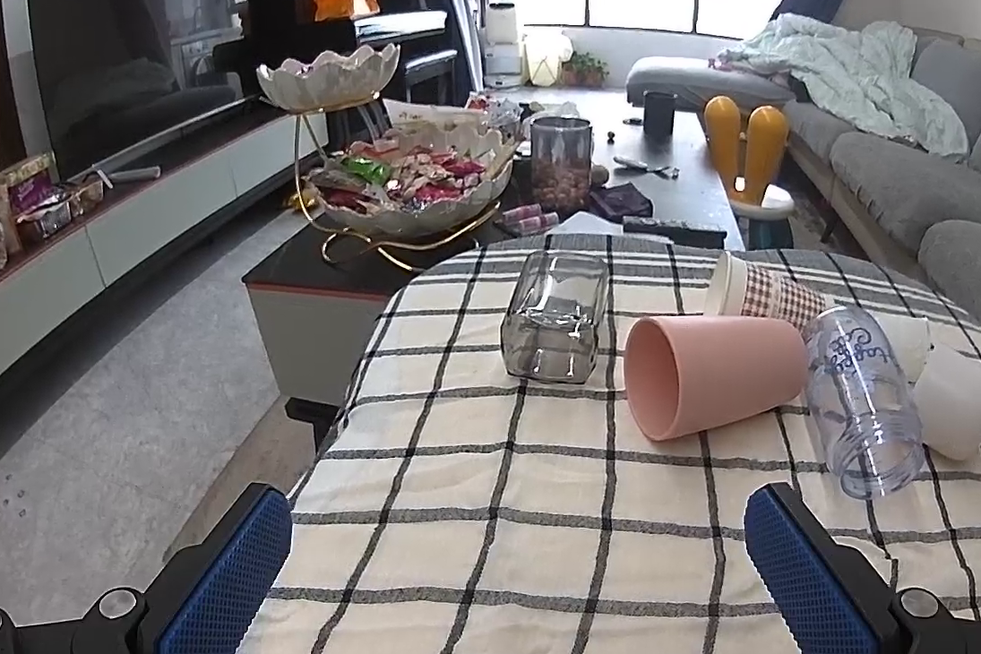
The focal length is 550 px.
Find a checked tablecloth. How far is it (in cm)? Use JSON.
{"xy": [525, 620], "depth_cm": 23.3}
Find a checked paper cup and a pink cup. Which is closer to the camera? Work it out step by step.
Checked paper cup: pixel (767, 288), depth: about 36.5 cm
Pink cup: pixel (713, 374), depth: about 29.6 cm
Depths: 29.6 < 36.5
Closer: pink cup
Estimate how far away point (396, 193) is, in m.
0.696
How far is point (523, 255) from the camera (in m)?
0.533
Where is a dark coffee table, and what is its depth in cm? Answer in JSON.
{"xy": [668, 181], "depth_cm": 100.2}
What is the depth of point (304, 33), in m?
2.033
